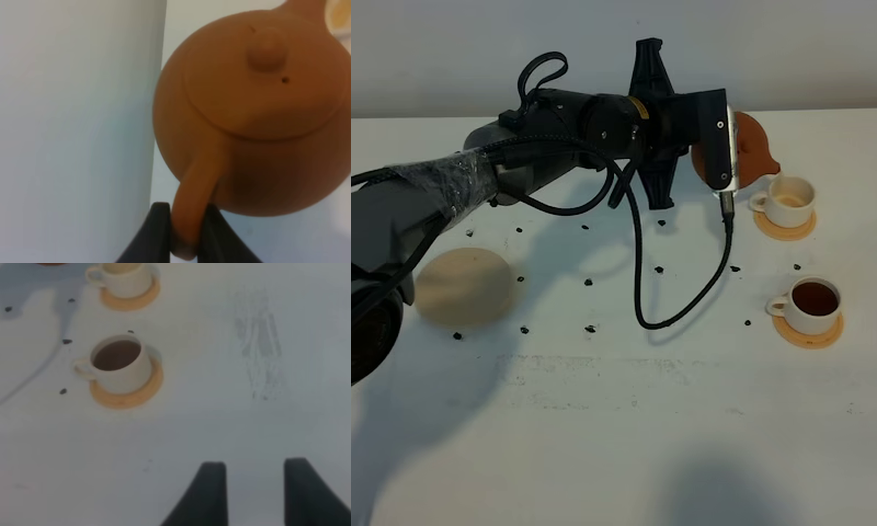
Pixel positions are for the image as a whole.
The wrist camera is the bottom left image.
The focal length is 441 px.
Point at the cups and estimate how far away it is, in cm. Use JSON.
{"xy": [117, 362], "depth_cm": 42.4}
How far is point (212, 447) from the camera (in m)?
0.38
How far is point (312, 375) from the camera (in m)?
0.43
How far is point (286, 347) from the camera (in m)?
0.46
